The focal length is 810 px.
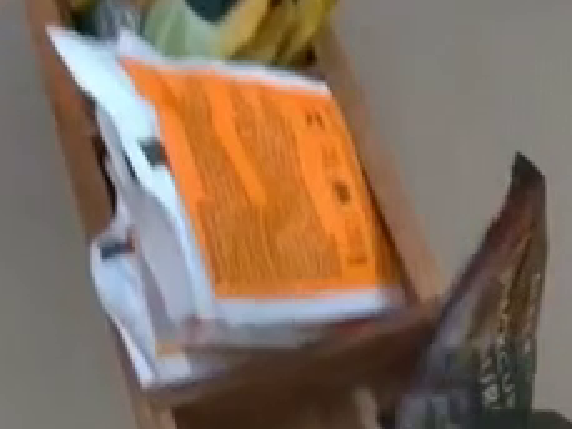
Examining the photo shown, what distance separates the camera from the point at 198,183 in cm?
16.6

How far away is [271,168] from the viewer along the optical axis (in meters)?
0.190

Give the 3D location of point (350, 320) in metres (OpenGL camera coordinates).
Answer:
(0.016, -0.025, -0.193)

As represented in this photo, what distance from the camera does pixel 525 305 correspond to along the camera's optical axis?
124mm

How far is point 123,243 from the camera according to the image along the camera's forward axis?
200mm

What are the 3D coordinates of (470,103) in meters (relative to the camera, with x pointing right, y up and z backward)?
(0.065, 0.039, -0.283)

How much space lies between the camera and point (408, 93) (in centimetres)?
28.6

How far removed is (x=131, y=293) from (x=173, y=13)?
0.296ft

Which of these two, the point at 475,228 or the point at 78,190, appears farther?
the point at 475,228

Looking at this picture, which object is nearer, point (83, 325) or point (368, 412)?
point (368, 412)

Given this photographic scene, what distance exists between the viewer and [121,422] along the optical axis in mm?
237

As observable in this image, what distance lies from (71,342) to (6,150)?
0.072m

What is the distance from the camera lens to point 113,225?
0.683 ft

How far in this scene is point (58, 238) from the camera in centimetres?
26.9

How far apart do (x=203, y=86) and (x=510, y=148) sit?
0.128m

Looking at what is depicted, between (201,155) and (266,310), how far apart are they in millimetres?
33

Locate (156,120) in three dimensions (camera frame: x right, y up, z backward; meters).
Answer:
(-0.023, 0.017, -0.164)

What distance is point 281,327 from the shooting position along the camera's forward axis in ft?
0.606

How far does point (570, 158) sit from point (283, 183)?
0.126m

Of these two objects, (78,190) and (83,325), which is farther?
(83,325)

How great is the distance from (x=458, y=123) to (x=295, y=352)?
122 mm
